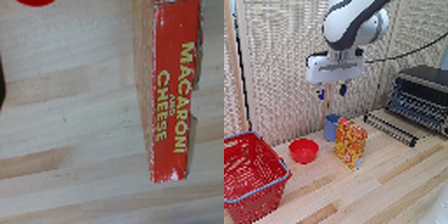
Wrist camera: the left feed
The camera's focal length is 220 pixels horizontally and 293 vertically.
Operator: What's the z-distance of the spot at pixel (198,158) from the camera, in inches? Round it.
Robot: Depth: 16in.
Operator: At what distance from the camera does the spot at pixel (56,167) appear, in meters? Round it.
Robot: The depth is 0.40m.
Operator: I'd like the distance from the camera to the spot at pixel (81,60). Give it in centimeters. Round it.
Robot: About 32cm.
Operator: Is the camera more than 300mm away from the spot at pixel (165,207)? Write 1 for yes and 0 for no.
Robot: 1
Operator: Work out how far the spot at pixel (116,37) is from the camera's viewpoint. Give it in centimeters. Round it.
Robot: About 31cm.
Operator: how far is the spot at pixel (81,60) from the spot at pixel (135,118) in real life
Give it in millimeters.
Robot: roughly 114mm
